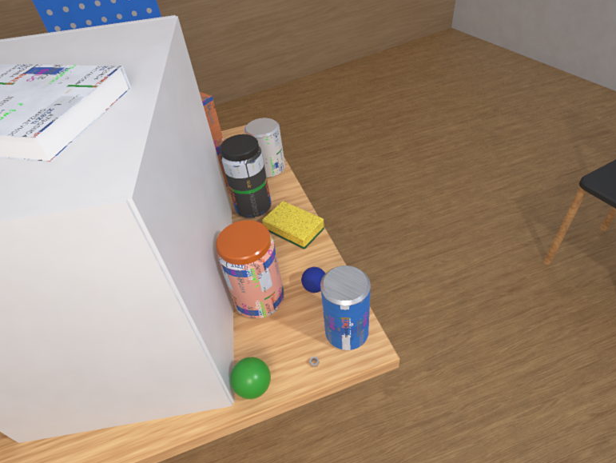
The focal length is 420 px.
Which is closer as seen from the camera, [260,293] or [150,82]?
[150,82]

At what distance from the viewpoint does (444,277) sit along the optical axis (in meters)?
1.859

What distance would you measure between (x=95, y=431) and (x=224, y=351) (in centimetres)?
20.5

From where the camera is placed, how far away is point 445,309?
5.716ft

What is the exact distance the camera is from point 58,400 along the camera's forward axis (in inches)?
19.44

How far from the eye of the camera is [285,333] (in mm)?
642

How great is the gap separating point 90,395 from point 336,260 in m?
0.420

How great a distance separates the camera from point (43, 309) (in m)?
0.378

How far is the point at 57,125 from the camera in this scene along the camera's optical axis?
1.183 feet

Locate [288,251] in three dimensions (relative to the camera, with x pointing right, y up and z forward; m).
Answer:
(-0.036, -0.037, 0.763)

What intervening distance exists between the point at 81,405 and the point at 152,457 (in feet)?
0.373

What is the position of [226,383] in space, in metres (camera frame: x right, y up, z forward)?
(-0.106, -0.197, 0.540)

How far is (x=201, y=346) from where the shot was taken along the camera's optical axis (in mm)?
459

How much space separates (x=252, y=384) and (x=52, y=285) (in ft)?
0.917

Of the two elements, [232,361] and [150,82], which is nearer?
[150,82]

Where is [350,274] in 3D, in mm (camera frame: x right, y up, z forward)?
(57, -58, 558)

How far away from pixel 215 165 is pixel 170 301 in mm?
388

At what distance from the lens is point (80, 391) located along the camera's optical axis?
48.7 cm

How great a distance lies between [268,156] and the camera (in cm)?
88.0

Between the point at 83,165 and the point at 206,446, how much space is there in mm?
1360
